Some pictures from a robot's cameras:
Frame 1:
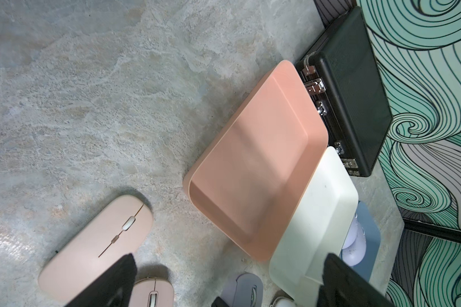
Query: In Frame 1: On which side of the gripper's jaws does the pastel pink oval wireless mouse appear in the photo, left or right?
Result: Left
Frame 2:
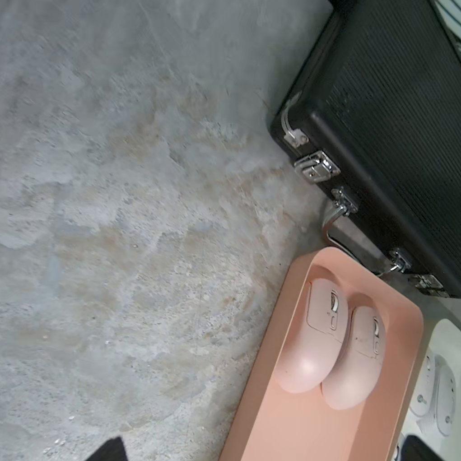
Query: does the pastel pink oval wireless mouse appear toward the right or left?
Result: Right
